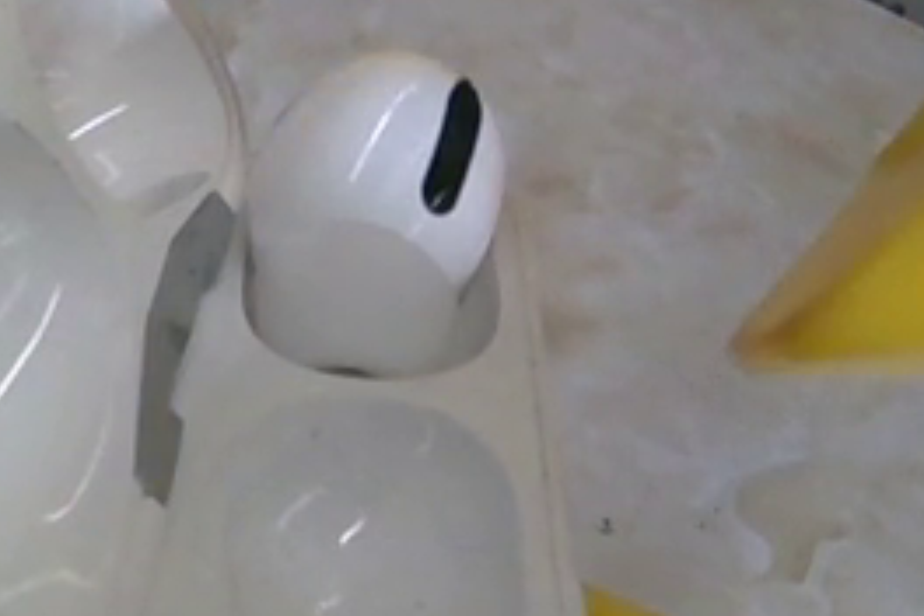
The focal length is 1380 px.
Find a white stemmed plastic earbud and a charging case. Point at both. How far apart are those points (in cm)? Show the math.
White stemmed plastic earbud: at (379, 176), depth ≈ 8.1 cm
Charging case: at (285, 589), depth ≈ 6.4 cm
Offset across the image ≈ 2.0 cm
Depth offset = 8.1 - 6.4 = 1.7 cm
Total distance = √(offset across the image² + depth offset²) = √(2.0² + 1.7²) = 2.6 cm
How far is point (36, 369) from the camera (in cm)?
6.6
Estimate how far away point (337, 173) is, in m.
0.081
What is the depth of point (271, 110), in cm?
42.6
